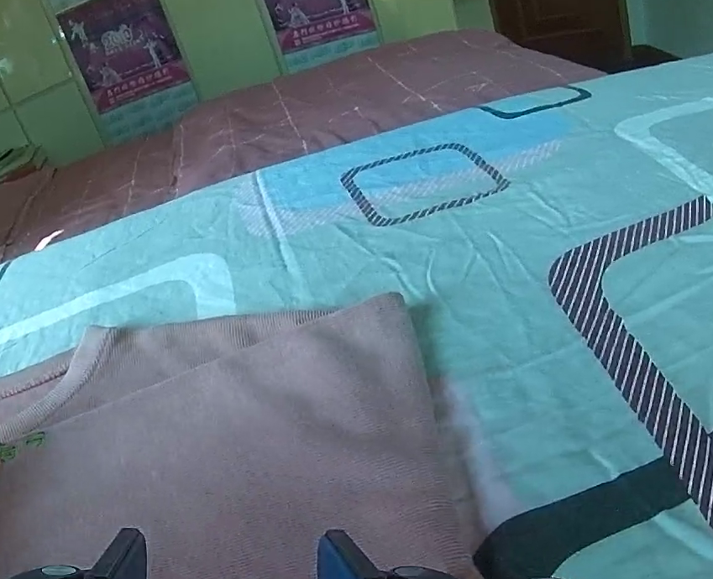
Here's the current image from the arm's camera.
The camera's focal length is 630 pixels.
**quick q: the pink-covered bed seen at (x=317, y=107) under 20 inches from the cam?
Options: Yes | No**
No

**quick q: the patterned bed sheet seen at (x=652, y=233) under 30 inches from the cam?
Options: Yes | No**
Yes

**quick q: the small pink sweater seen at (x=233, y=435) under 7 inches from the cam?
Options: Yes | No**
No

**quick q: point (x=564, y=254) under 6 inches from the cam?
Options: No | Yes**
No

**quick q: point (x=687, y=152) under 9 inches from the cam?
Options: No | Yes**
No

